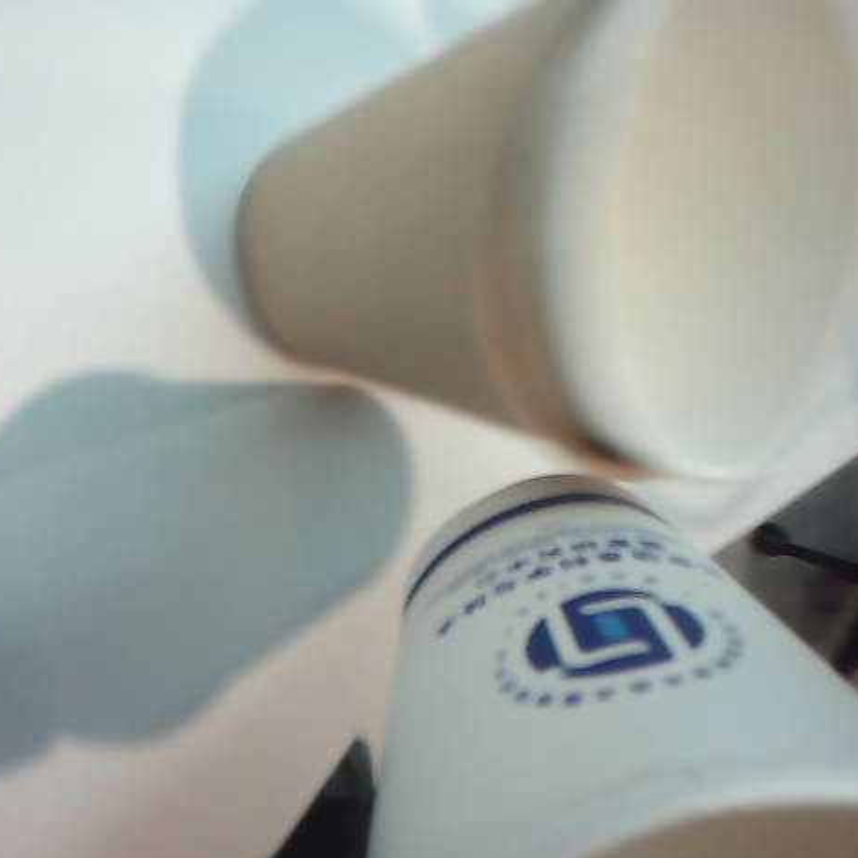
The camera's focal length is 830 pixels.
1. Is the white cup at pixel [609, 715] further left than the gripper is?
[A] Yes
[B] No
B
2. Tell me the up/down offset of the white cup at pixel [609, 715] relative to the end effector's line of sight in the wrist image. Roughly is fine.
19 mm up
